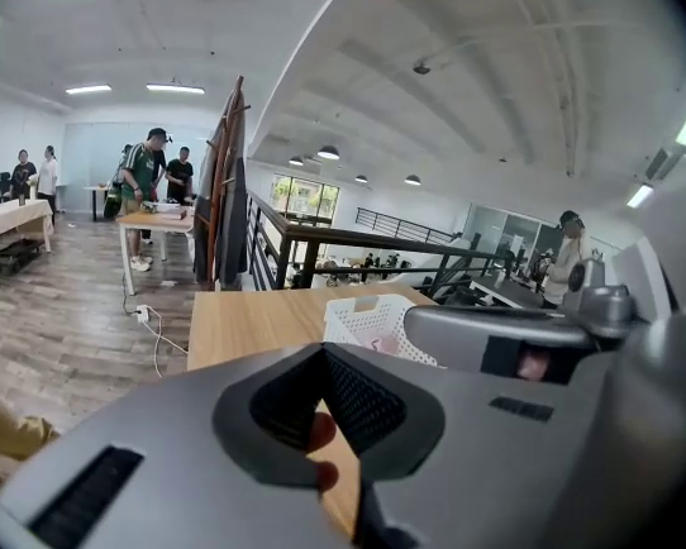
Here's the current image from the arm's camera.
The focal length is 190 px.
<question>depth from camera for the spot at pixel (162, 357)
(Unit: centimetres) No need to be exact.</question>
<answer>roughly 91 centimetres</answer>
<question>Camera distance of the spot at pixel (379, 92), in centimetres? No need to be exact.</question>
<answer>roughly 293 centimetres</answer>
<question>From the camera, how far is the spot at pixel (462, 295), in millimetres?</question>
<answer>roughly 735 millimetres</answer>
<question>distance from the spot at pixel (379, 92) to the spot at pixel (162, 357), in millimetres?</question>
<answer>roughly 5205 millimetres</answer>
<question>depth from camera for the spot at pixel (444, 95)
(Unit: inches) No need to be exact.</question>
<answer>roughly 100 inches</answer>
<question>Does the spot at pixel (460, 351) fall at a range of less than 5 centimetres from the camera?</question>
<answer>no</answer>
